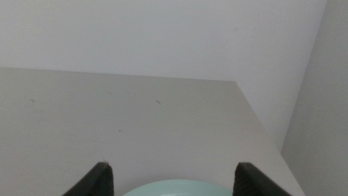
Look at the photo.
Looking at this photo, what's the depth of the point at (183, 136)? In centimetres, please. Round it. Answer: 46 centimetres
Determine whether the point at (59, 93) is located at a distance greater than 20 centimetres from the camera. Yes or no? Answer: yes
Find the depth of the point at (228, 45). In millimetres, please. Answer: 638 millimetres
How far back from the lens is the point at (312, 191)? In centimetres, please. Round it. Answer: 64 centimetres
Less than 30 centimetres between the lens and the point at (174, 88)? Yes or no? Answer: no
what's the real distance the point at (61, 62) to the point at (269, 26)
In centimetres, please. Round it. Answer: 43 centimetres
